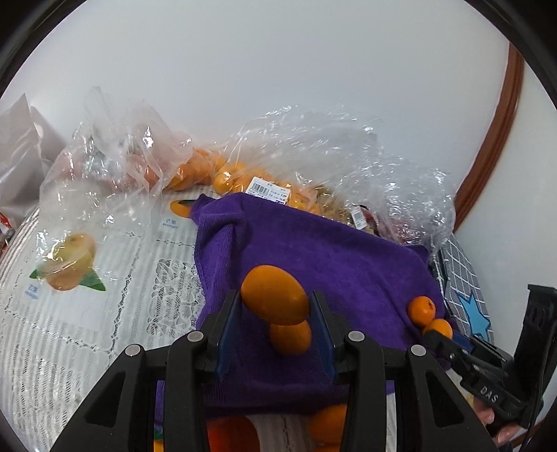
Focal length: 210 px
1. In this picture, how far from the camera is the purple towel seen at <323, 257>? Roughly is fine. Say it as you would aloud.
Eleven inches
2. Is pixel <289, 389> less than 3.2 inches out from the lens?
Nope
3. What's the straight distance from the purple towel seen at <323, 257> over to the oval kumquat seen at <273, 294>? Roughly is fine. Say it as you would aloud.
Seven inches
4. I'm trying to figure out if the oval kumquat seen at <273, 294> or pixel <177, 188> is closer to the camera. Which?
The oval kumquat seen at <273, 294>
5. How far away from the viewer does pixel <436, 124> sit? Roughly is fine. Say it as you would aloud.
Fourteen inches
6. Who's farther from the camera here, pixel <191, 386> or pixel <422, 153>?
Pixel <422, 153>
